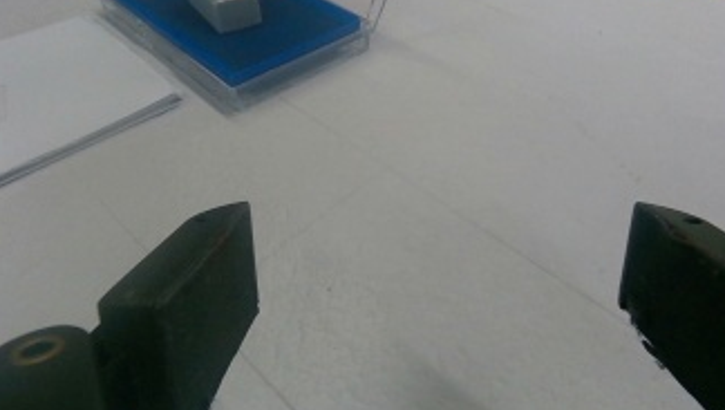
- does the surface at (x=182, y=148) exceed 49 centimetres in distance from the camera
- no
- Is the surface at (x=88, y=16) nearer the camera than the surface at (x=453, y=386) is?
- no
- How far is the surface at (x=576, y=104) from me, looking through this camera? Roughly is fine. Spell it out.
- twenty-four centimetres
- Tell me the distance from the viewpoint to the surface at (x=547, y=229). Roughly is fine. Spell it out.
- nineteen centimetres
- Tell me how far into the scene the surface at (x=466, y=131) sits, measured from the camera. Roughly is fine. Spell it out.
- twenty-two centimetres
- Is it more than 9.4 centimetres from the camera to the surface at (x=432, y=252)?
- yes
- Now find how far the surface at (x=576, y=104) is from the surface at (x=432, y=252). Roughly is fine. Spell it out.
- twelve centimetres
